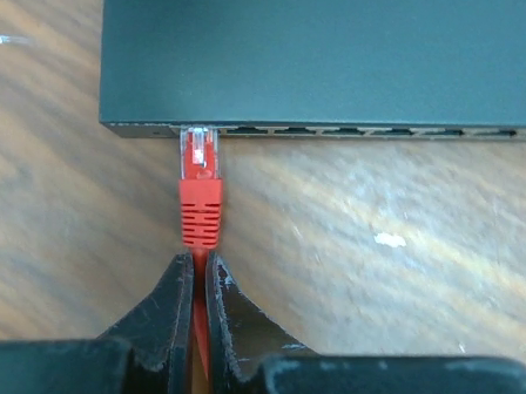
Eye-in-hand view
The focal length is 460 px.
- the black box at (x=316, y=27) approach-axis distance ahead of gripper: 45 millimetres
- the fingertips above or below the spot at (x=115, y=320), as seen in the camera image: above
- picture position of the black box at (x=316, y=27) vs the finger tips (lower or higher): higher
